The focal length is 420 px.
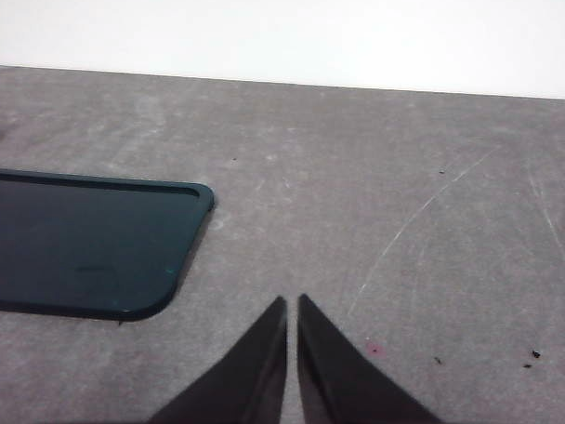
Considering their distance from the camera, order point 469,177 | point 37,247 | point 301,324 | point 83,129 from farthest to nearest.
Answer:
point 83,129 → point 469,177 → point 37,247 → point 301,324

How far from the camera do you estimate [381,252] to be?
1.090 ft

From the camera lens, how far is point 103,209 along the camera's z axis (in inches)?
14.36

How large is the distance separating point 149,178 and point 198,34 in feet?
1.12

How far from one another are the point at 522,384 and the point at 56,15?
76.6 centimetres

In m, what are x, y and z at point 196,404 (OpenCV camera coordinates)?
(-0.014, 0.033, 0.072)

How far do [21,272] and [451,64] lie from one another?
2.046 feet

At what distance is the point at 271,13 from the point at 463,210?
0.42 m

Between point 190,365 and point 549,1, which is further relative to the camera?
point 549,1

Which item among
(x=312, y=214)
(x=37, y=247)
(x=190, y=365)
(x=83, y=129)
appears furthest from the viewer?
(x=83, y=129)

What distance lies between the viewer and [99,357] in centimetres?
24.4

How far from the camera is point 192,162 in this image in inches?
17.73

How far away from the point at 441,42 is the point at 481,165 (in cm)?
26.2

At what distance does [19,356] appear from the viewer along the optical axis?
243 mm

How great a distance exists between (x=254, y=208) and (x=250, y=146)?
0.13 m

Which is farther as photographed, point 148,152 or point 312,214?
point 148,152

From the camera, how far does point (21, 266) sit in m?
0.30

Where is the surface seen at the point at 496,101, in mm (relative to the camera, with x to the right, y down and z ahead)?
(333, -171, 647)

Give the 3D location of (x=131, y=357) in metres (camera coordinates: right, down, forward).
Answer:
(-0.087, 0.084, 0.244)

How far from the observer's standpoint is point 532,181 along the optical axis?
0.44m

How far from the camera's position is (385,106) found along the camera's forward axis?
615mm

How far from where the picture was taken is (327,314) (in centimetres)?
27.6

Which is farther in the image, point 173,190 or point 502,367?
point 173,190
